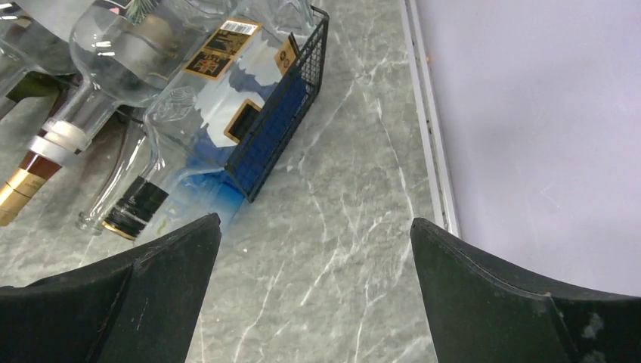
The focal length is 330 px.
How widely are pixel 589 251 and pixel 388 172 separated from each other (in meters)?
0.242

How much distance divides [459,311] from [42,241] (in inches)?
19.57

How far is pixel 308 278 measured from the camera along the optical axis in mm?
417

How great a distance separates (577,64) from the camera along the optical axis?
0.282m

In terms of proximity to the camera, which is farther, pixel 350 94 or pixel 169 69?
pixel 350 94

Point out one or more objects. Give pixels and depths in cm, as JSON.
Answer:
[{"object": "metal rail", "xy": [431, 113], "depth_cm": 49.8}]

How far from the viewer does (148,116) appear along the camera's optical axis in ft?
0.906

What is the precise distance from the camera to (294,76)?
13.74 inches

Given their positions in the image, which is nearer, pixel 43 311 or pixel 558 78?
pixel 43 311

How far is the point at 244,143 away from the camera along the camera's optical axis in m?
0.312

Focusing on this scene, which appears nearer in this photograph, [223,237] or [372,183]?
[223,237]

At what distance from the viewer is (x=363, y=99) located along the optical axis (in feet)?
1.610

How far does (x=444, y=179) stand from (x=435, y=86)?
0.150 metres

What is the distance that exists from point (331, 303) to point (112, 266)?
0.357 m

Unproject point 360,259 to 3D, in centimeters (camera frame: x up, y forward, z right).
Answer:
(-10.4, 42.9, 4.5)

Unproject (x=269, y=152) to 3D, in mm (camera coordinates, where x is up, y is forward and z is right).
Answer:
(34, 405, -70)

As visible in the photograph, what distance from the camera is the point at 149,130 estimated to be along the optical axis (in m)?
0.275

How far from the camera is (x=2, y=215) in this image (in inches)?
13.86
